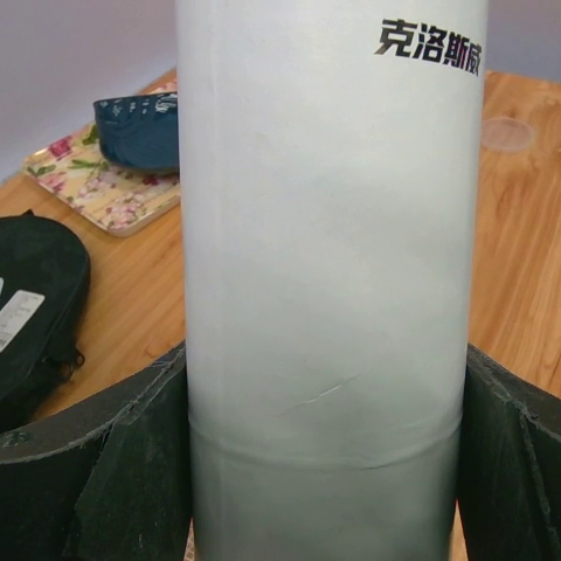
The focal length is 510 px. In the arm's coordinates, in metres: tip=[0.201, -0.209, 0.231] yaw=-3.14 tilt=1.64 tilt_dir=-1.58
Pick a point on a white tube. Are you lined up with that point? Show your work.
White tube: pixel (329, 123)
Spot straight below the gripper: (361, 555)
Gap right in the picture ≈ 0.008 m (measured in the arm's xy plane; from this camera angle, the point appears left of the landing spot)
Gap up in the picture ≈ -0.016 m (measured in the arm's xy plane; from this camera angle, the point appears above the landing spot)
Picture right, in the arm's axes = (cos(yaw), sin(yaw)) = (cos(-3.14), sin(-3.14)) = (-1.000, -0.002)
Picture up, in the arm's axes = (-sin(yaw), cos(yaw)) = (0.002, -1.000)
Move = gap right × picture right + gap up × picture up = 0.008 × (-1.000, -0.002) + (-0.016) × (0.002, -1.000) = (-0.008, 0.016) m
Target = tip + move = (0.201, -0.209) + (-0.008, 0.016) = (0.193, -0.193) m
Length of the move = √((-0.008)² + 0.016²) = 0.018 m
Lined up (within 0.02 m)? 0.018 < 0.02, so yes
